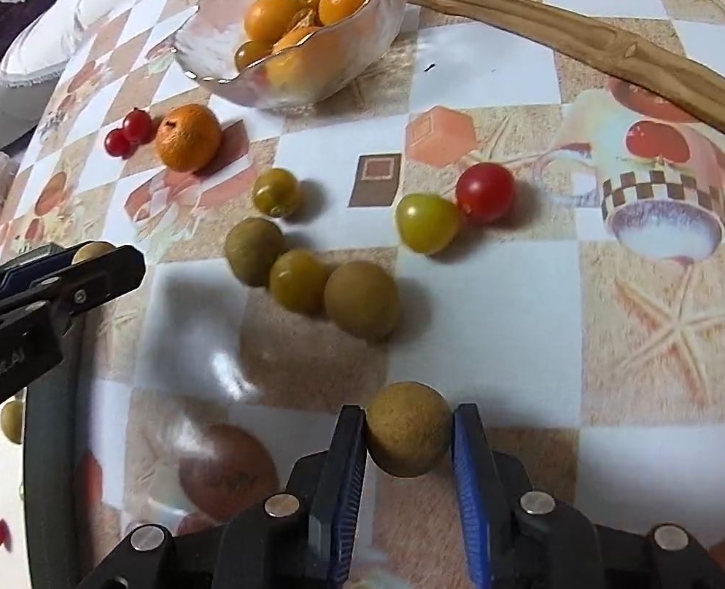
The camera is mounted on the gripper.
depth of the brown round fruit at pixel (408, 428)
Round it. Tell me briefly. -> The range from the camera to the brown round fruit at pixel (408, 428) is 11 centimetres.
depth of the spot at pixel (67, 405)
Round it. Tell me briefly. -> The range from the camera to the spot at pixel (67, 405) is 21 centimetres.
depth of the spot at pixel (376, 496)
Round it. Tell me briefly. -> The range from the camera to the spot at pixel (376, 496) is 14 centimetres.
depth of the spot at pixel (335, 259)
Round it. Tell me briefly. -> The range from the camera to the spot at pixel (335, 259) is 17 centimetres.
